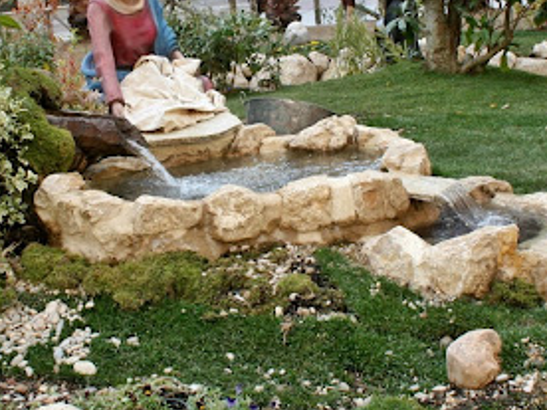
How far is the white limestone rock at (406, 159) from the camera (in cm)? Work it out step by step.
Opposite edges: (380, 159), (430, 159)
Actual span ≈ 30.4 cm
Span in the image = 430 - 380 = 50 px
Focal length ≈ 1070 px
Depth = focal length * actual span / span in the image = 1070 * 30.4 / 50 = 650.6 cm
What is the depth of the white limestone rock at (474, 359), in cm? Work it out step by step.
Opposite edges: (474, 329), (474, 390)
Actual span ≈ 23.2 cm
Span in the image = 390 - 329 = 61 px
Depth = focal length * actual span / span in the image = 1070 * 23.2 / 61 = 407.0 cm
